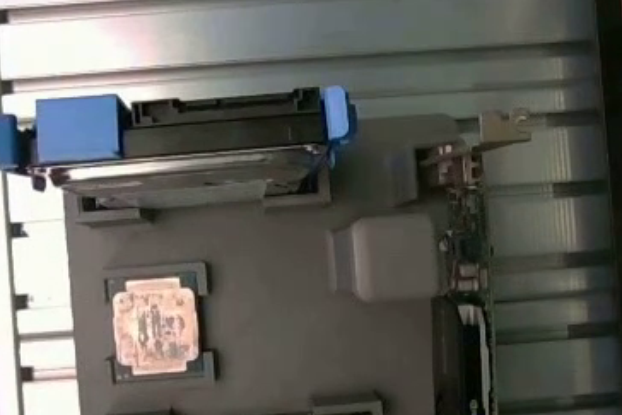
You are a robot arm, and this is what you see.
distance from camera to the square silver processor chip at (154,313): 35 centimeters
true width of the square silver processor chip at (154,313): 4 centimeters
